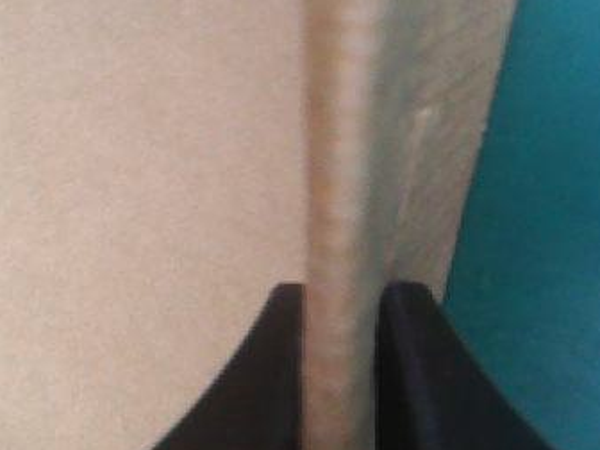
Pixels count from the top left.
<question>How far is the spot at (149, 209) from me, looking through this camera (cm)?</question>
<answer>The z-distance from the camera to the spot at (149, 209) is 19cm.</answer>
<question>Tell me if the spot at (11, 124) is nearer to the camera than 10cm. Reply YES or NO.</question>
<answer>NO.</answer>
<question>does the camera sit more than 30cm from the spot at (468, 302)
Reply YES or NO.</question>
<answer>NO.</answer>
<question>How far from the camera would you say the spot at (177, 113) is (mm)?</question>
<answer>From where the picture was taken, the spot at (177, 113) is about 177mm away.</answer>
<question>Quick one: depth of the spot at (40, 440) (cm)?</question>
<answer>The spot at (40, 440) lies at roughly 23cm from the camera.</answer>
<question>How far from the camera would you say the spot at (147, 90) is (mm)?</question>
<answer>The z-distance from the camera to the spot at (147, 90) is 178mm.</answer>
